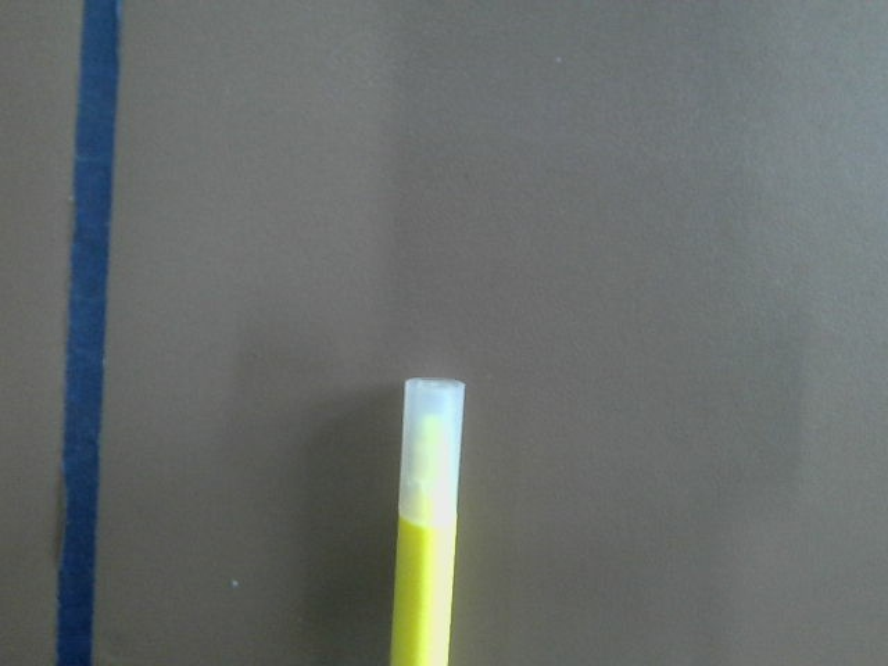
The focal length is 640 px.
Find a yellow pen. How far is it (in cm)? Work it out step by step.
Position in the image: (433, 401)
Opposite edges: (399, 521), (456, 524)
Apparent size = √((456 − 399)² + (524 − 521)²) = 57 px
Real size ≈ 1.5 cm
Depth = focal length × real size / apparent size = 640 × 1.5 / 57 = 16.8 cm
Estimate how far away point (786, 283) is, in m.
0.175
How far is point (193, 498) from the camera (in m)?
0.175
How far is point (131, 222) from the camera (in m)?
0.167
